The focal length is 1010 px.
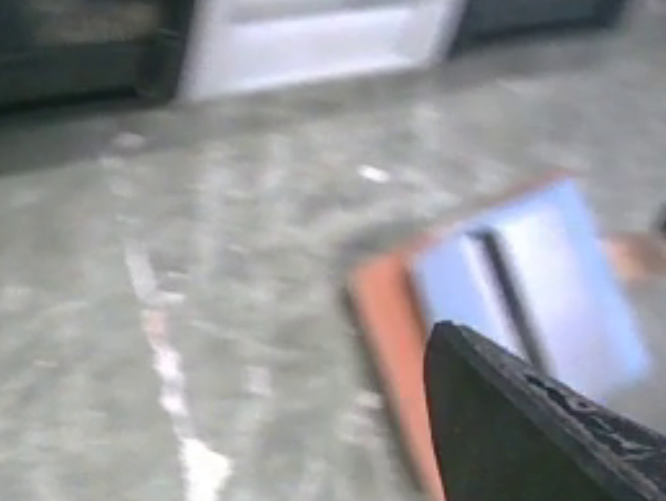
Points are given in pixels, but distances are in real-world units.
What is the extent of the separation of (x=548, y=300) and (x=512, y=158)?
0.07m

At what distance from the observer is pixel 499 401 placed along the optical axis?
120 mm

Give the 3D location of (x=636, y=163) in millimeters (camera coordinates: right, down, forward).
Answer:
(151, -44, 534)

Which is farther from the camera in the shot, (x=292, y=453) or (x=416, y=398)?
(x=416, y=398)

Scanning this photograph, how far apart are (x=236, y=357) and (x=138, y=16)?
0.433 feet

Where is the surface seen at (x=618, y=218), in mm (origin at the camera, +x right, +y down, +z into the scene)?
(138, -16, 519)

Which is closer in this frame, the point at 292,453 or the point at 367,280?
the point at 292,453

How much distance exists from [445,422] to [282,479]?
256 mm

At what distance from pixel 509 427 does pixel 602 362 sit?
0.37 meters

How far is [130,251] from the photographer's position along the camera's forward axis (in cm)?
36.6

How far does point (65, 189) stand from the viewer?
35.6 centimetres

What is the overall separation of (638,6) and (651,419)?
8.51 inches

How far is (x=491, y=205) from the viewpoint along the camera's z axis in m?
0.47

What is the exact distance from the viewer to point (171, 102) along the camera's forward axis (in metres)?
0.35

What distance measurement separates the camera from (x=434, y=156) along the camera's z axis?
45.8 cm

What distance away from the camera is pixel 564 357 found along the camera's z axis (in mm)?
462

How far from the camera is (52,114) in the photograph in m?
0.33

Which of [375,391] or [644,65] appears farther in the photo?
[644,65]

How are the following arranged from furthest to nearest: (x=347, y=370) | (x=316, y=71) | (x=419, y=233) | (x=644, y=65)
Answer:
(x=644, y=65)
(x=419, y=233)
(x=347, y=370)
(x=316, y=71)

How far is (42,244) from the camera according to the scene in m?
0.35

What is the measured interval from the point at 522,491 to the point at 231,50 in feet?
0.87

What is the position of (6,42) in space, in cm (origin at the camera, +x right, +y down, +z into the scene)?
(-11.7, -7.5, 34.9)

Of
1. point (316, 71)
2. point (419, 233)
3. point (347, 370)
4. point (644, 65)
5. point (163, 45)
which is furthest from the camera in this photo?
point (644, 65)
